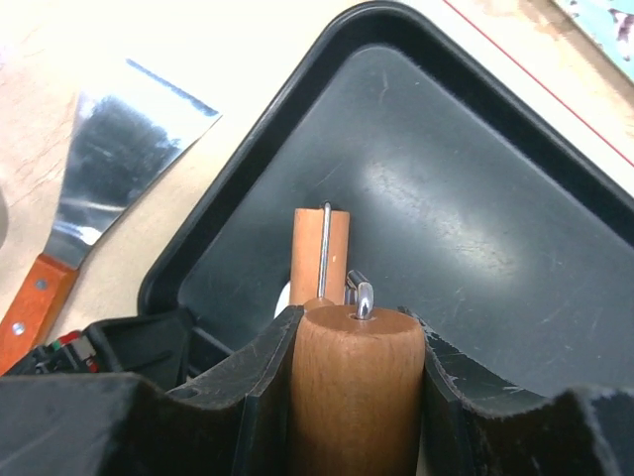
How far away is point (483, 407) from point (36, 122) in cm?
29.2

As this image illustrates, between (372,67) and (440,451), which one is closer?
(440,451)

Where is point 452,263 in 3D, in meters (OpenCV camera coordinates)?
(0.085, 0.016, 0.262)

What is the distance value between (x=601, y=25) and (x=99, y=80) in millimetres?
294

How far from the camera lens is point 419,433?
3.78 inches

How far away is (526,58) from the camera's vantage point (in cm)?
24.3

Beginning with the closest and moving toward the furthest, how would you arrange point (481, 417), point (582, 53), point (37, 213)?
point (481, 417), point (582, 53), point (37, 213)

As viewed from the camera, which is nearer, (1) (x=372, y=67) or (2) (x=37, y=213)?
(1) (x=372, y=67)

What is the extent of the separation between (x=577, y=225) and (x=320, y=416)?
236 millimetres

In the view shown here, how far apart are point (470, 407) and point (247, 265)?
0.217 m

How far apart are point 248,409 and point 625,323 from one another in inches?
11.43

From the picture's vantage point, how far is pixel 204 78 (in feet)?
0.845

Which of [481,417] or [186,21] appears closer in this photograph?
[481,417]

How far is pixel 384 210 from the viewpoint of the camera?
0.260 m

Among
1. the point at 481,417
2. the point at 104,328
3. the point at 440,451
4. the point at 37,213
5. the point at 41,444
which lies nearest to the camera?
the point at 41,444

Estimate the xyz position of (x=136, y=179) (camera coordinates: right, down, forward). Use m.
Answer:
(-0.107, -0.034, 0.268)

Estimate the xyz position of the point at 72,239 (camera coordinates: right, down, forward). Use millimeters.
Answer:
(-147, 1, 275)

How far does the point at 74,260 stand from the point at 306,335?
0.229 m

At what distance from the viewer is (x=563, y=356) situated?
267mm

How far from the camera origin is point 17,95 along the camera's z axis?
266 millimetres

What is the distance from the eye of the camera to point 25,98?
0.266 meters

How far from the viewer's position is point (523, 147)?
0.809 ft

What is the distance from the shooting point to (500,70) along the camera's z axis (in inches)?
8.73
